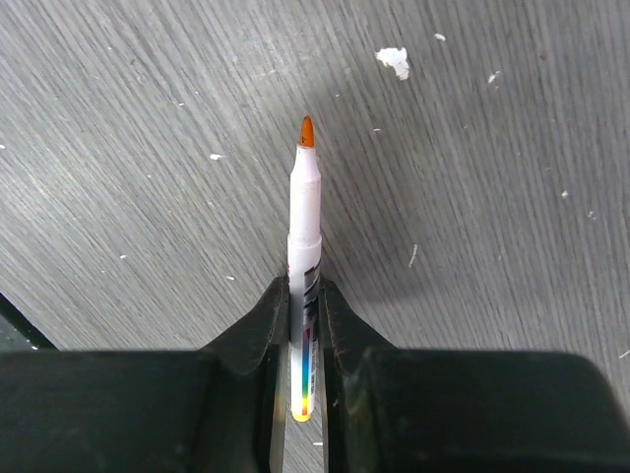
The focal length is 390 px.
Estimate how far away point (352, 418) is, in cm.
5.3
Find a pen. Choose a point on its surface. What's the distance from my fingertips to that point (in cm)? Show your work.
Where the fingertips would meet: pixel (304, 287), depth ≈ 14.9 cm
Pen: pixel (305, 238), depth ≈ 11.8 cm
Ahead = object depth - fingertip depth = 11.8 - 14.9 = -3.1 cm
Right of the fingertips ≈ 0.1 cm
Down from the fingertips ≈ -1.8 cm
Straight-line distance = √(ahead² + right² + down²) = √((-3.1)² + 0.1² + (-1.8)²) = 3.6 cm
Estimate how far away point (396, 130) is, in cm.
11.7
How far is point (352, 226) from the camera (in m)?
0.135
